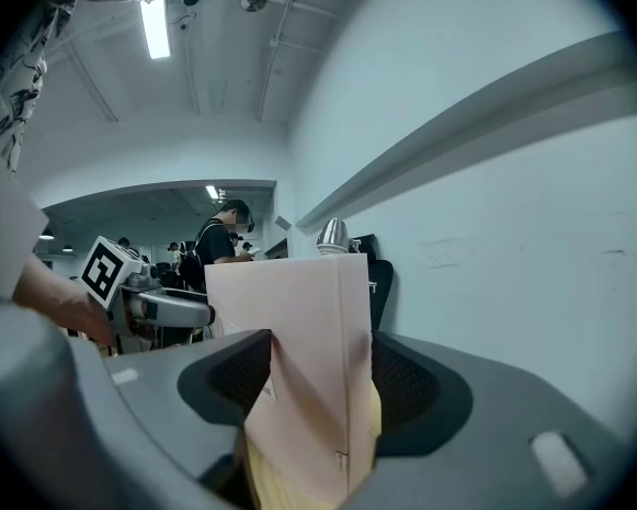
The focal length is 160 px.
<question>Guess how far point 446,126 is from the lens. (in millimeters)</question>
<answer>422</answer>
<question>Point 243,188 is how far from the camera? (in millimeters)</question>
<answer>3438</answer>
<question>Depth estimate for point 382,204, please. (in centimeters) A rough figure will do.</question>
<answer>89</answer>
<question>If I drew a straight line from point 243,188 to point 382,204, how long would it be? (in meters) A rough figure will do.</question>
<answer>3.50</answer>
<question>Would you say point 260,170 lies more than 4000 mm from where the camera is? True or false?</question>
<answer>False.</answer>
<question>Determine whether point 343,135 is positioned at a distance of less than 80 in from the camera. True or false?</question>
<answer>True.</answer>
